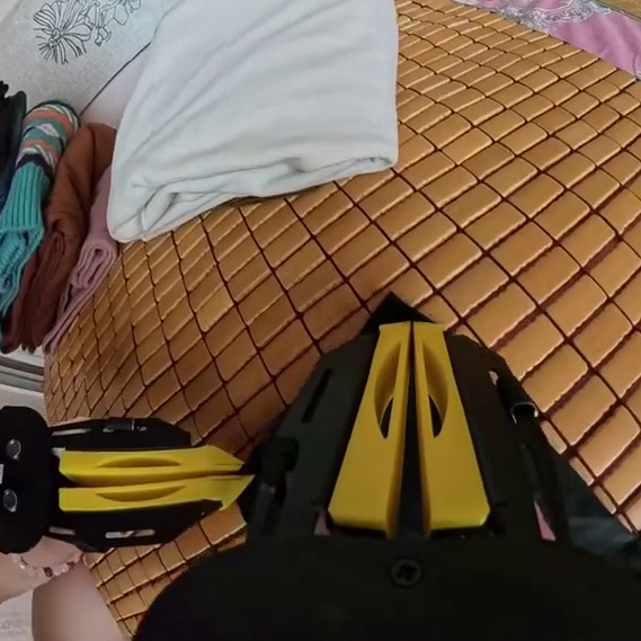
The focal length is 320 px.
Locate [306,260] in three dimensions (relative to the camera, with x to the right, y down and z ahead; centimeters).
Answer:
(-1.1, -4.4, 23.7)

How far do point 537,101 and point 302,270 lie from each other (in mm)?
253

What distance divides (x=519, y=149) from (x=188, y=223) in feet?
1.052

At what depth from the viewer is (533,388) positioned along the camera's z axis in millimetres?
147

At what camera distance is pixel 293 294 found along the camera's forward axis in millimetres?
233

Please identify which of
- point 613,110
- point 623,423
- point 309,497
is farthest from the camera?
point 613,110

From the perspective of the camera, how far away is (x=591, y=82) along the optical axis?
0.173 m

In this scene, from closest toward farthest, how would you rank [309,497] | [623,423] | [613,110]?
[309,497], [623,423], [613,110]

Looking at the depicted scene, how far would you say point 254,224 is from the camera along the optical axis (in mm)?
275

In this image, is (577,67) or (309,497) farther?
(577,67)

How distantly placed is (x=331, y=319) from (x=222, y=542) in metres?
0.184

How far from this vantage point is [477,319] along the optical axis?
171mm

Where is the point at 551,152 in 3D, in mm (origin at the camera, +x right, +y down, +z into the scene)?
(165, -132, 176)

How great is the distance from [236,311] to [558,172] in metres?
0.267

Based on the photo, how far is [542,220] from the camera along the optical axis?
16.8 centimetres

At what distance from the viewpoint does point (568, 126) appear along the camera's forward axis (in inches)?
6.91

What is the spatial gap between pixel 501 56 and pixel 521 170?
0.176 meters

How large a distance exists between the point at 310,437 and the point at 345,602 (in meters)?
0.041

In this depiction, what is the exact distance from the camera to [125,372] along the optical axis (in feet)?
0.989

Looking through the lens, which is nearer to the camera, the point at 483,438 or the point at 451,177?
the point at 483,438

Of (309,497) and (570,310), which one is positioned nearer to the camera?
(309,497)

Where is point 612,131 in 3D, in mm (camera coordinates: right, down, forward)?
(226, -164, 156)

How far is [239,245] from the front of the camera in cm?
27.8
